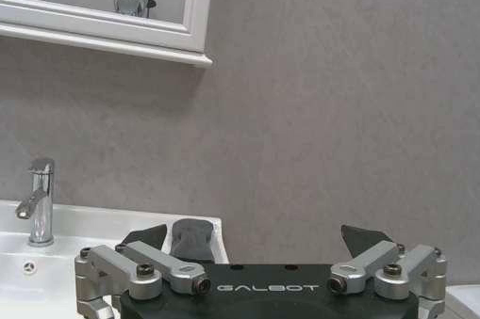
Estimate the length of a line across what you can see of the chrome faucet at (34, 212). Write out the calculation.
Physical size ≈ 18.7 cm
Edges: (34, 246), (35, 159)
Apparent size = sqrt((35 - 34)^2 + (246 - 159)^2) = 87 px
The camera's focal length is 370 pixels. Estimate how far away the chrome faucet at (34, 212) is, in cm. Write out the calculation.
Distance = focal length * physical size / apparent size = 370 * 18.7 / 87 = 79.5 cm
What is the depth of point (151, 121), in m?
0.815
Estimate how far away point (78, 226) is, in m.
0.811
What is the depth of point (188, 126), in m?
0.826
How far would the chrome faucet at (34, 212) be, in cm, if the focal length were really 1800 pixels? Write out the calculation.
Distance = focal length * physical size / apparent size = 1800 * 18.7 / 87 = 386.9 cm
